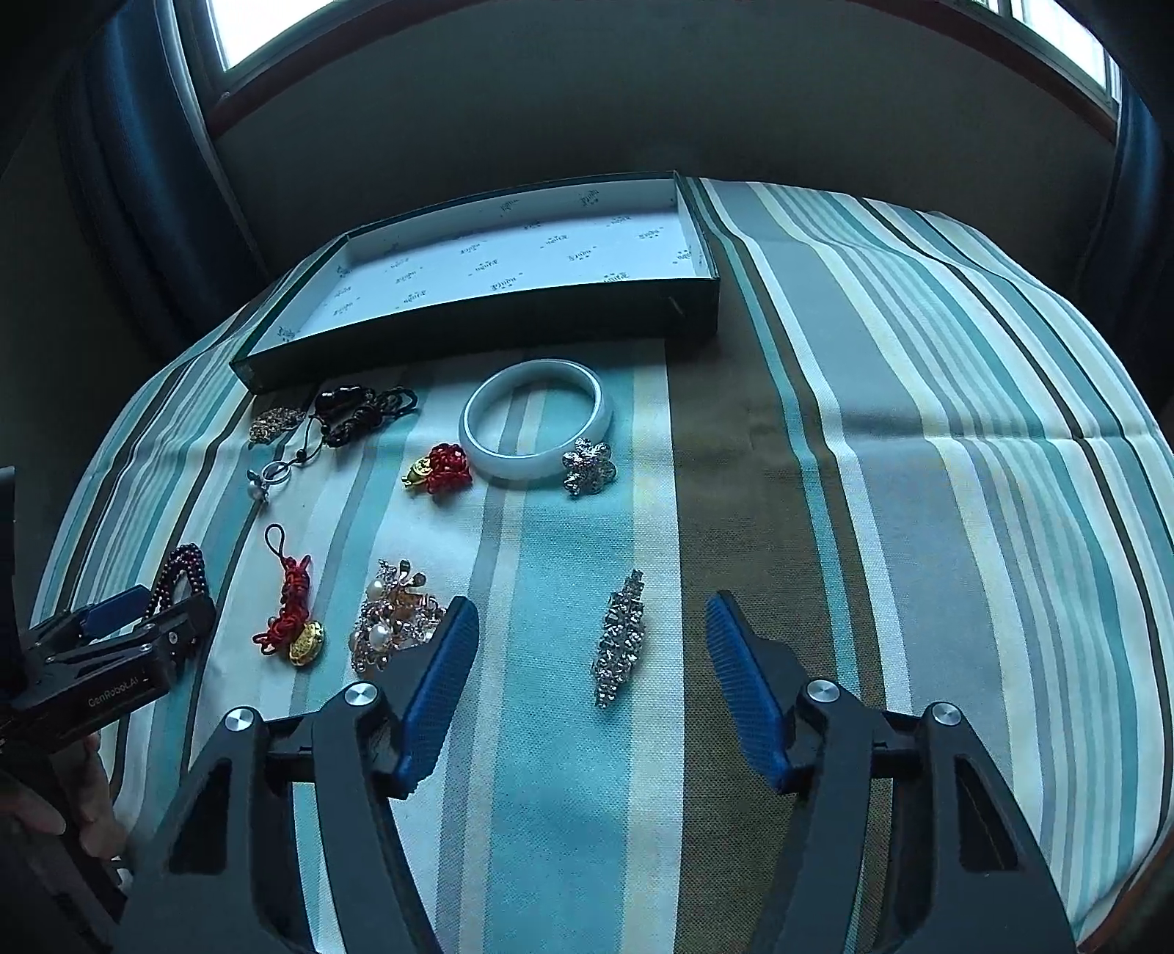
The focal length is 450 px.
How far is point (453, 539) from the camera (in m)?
0.170
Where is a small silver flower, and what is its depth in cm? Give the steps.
Pixel: (588, 467)
Edges: (589, 440), (589, 494)
Apparent span = 494 - 440 = 54 px
Actual span ≈ 2.1 cm
Depth = focal length × actual span / apparent span = 450 × 2.1 / 54 = 17.5 cm
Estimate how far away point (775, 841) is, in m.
0.094
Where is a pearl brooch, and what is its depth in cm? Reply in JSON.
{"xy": [393, 624], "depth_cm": 13.1}
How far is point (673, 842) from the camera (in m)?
0.100
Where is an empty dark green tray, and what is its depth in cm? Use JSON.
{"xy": [470, 342], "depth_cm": 23.2}
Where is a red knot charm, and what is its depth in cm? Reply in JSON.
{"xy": [294, 602], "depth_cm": 15.4}
